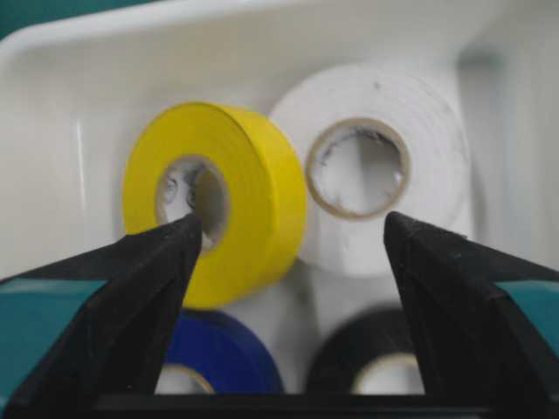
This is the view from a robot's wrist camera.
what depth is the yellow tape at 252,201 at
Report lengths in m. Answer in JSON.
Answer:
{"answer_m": 0.179}
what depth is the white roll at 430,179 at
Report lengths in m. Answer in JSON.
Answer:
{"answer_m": 0.188}
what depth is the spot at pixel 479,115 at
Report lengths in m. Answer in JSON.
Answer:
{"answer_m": 0.205}
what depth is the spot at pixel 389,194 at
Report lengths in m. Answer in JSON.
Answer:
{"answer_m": 0.201}
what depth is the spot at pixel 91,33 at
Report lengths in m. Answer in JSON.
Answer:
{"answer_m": 0.195}
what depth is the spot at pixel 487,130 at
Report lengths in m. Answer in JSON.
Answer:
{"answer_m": 0.204}
